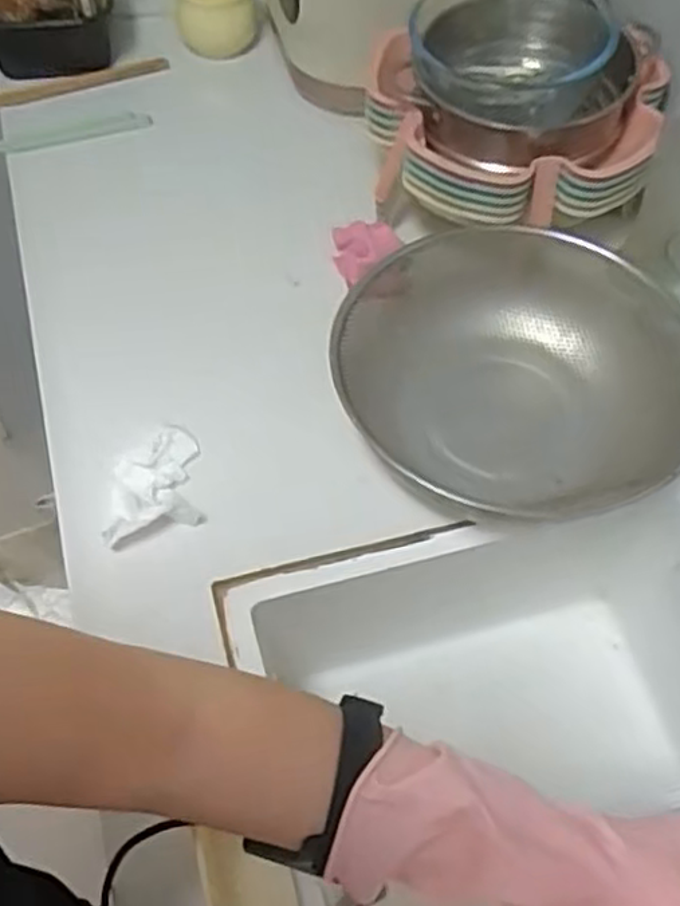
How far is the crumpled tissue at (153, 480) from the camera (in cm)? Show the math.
Endpoints: (184, 429), (112, 550)
Real size: about 11.0 cm
Size in the image = sqrt((184 - 112)^2 + (550 - 429)^2) = 141 px
Focal length: about 850 px
Distance = focal length * real size / size in the image = 850 * 11.0 / 141 = 66.3 cm
